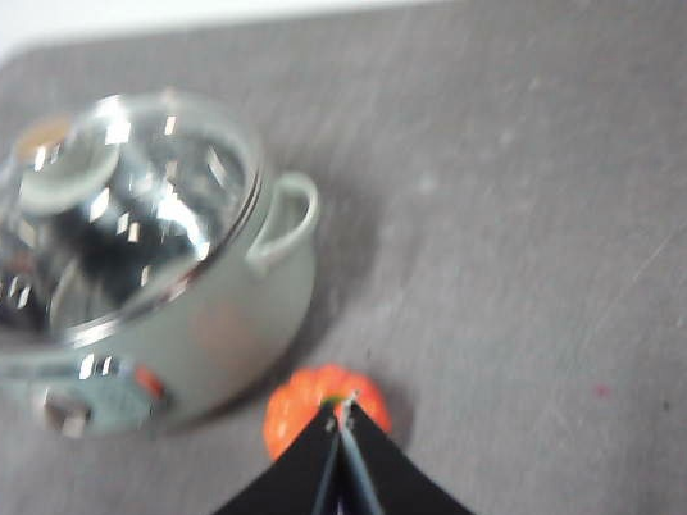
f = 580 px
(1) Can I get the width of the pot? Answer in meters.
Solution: 0.211
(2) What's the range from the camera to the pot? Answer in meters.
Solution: 0.504
